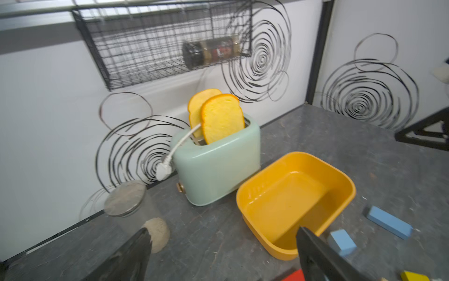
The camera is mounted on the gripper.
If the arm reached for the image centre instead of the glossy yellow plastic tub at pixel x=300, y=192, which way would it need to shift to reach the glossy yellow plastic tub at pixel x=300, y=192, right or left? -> right
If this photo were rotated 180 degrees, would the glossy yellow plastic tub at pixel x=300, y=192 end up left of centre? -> yes
